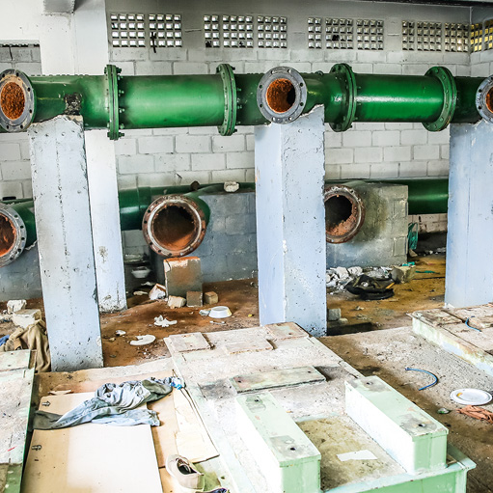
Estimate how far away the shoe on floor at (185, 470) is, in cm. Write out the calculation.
Edges: (167, 457), (203, 489)
Actual span: about 20.9 cm
Apparent span = sqrt((203 - 167)^2 + (489 - 457)^2) = 48 px
Focal length: about 640 px
Depth = focal length * actual span / apparent span = 640 * 20.9 / 48 = 278.7 cm
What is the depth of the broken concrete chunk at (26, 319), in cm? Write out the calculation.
Edges: (13, 322), (41, 311)
Actual span: about 28.8 cm
Apparent span = sqrt((41 - 13)^2 + (322 - 311)^2) = 30 px
Depth = focal length * actual span / apparent span = 640 * 28.8 / 30 = 614.4 cm
